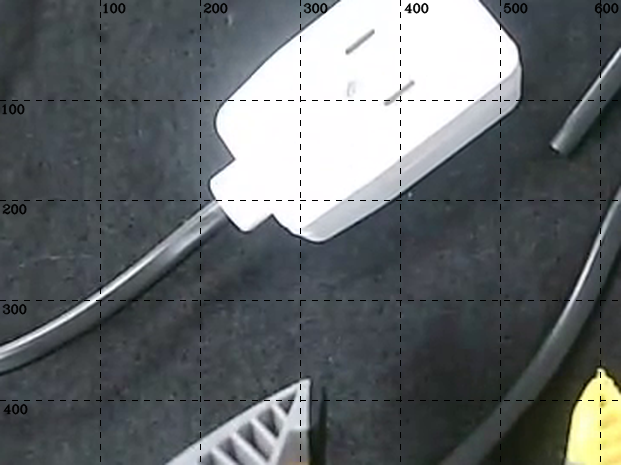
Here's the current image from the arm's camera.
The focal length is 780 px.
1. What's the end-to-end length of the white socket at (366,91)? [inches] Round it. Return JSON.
{"estimate_in": 2}
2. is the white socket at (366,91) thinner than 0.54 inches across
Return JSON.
{"estimate": false}
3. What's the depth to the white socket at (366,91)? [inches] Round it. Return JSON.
{"estimate_in": 5}
